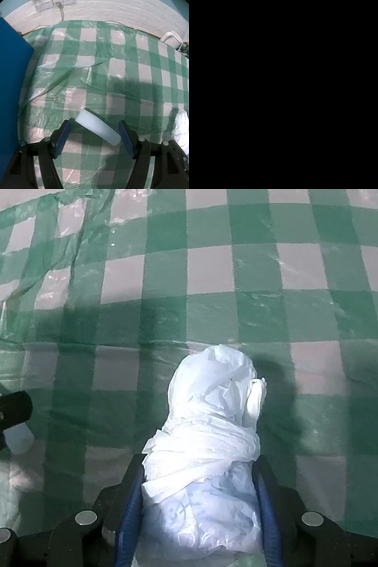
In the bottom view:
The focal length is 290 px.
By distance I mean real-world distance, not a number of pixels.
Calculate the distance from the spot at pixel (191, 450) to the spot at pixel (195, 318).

10.2 centimeters

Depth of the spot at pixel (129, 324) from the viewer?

18.1 centimeters

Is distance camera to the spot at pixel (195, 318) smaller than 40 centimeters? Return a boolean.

true

